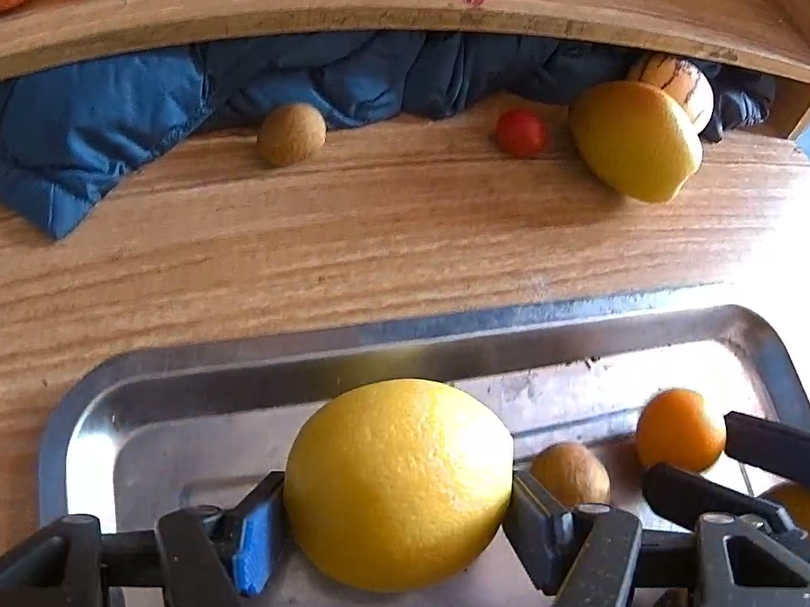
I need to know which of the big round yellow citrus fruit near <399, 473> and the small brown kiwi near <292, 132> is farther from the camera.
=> small brown kiwi
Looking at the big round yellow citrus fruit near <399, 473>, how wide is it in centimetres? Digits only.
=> 5.2
